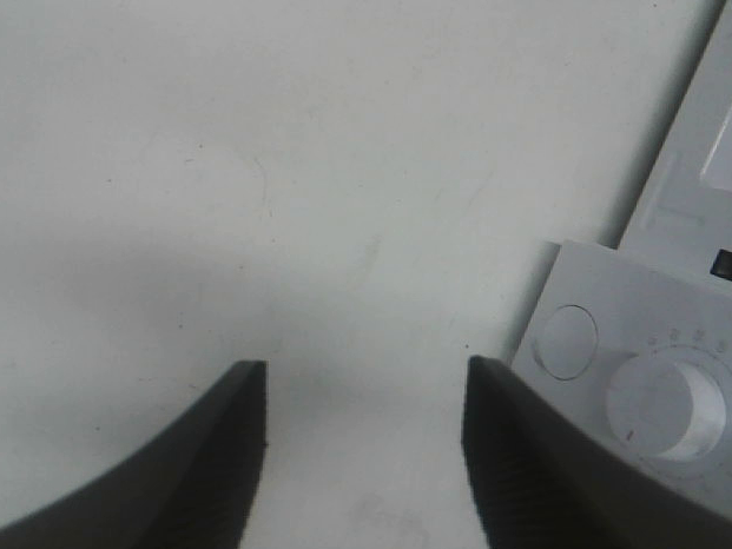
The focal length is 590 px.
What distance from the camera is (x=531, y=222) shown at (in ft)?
1.00

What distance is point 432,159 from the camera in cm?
27.9

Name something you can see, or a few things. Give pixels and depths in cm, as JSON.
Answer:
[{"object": "round knob", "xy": [663, 405], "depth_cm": 21.6}, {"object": "flat button", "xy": [568, 342], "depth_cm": 28.7}]

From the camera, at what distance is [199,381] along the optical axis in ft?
0.90

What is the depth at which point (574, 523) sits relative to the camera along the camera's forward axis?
0.230ft

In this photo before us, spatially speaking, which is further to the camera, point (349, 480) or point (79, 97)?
point (349, 480)

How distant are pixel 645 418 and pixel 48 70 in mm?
256

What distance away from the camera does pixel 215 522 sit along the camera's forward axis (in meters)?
0.09

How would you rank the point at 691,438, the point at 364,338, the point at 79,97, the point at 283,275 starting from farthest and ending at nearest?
the point at 364,338 > the point at 283,275 > the point at 79,97 > the point at 691,438

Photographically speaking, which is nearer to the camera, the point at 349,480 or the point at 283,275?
the point at 283,275

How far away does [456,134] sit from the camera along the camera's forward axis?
0.916ft

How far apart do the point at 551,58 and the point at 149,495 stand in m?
0.27

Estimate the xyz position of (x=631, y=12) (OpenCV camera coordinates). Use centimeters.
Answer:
(13.1, -13.0, 29.0)

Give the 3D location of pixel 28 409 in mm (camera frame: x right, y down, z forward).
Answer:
(-142, 57, 252)

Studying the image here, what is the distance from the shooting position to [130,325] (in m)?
0.26

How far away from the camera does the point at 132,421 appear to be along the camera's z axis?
0.880 feet

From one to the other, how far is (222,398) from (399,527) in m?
0.27

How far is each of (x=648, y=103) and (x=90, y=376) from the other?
0.991ft
